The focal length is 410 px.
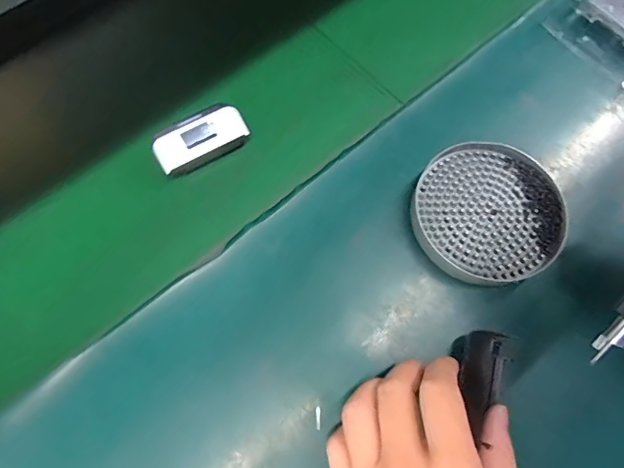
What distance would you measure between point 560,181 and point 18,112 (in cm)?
58.6

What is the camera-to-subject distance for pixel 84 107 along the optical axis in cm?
52.2

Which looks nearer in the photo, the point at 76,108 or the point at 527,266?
the point at 527,266

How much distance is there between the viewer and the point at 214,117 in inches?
13.57

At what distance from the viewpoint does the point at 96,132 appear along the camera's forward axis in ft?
1.766

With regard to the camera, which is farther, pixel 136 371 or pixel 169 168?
pixel 169 168

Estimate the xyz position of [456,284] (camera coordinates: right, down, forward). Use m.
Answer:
(0.112, 0.039, 0.317)

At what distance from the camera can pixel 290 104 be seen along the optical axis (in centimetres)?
41.9

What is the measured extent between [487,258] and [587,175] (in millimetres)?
125

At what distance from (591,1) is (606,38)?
4.6cm

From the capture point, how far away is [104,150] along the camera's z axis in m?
0.549

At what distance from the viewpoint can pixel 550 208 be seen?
0.322 m

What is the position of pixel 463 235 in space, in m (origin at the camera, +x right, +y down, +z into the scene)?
(0.118, 0.001, 0.318)

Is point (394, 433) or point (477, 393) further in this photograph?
point (477, 393)

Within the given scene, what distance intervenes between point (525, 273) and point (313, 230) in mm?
164

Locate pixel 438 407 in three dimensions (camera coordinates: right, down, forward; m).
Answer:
(0.070, 0.096, 0.226)

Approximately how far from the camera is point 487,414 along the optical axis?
0.849 feet

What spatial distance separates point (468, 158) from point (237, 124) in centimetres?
19.5

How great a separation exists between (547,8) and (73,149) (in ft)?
1.863

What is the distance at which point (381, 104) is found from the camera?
38.4 cm

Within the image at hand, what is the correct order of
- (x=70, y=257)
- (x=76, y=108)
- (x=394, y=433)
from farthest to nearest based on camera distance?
(x=76, y=108)
(x=70, y=257)
(x=394, y=433)

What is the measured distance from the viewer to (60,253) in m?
0.349

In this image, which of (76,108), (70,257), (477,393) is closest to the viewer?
(477,393)
